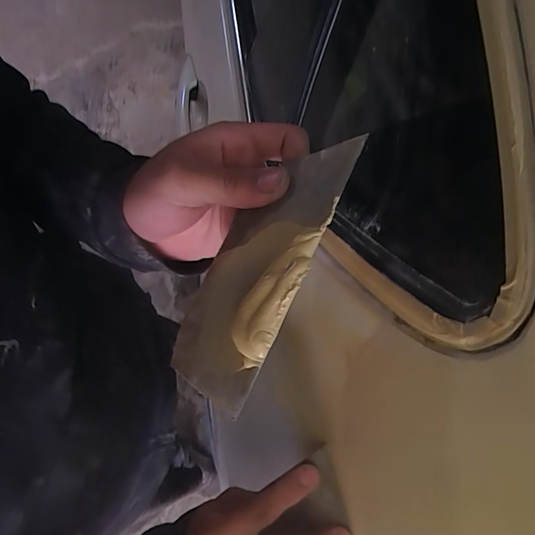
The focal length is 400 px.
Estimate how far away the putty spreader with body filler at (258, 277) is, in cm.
20.9
